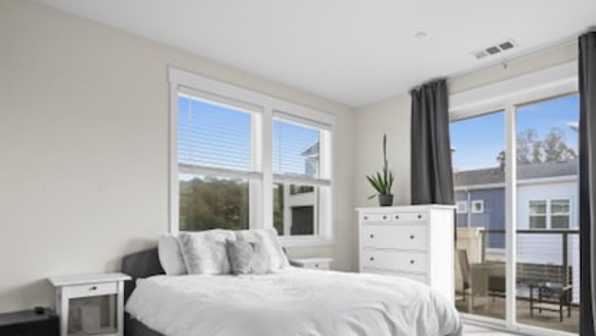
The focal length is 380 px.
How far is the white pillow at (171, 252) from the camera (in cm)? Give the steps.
Opposite edges: (165, 234), (175, 275)
Real span ≈ 34.5 cm
Span in the image = √((175 - 165)² + (275 - 234)²) = 42 px
Distance from the camera = focal length · real span / span in the image = 380 · 34.5 / 42 = 312.1 cm
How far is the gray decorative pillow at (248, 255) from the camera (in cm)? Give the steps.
Opposite edges: (227, 258), (269, 258)
Real span ≈ 35.1 cm
Span in the image = 269 - 227 = 42 px
Distance from the camera = focal length · real span / span in the image = 380 · 35.1 / 42 = 317.6 cm
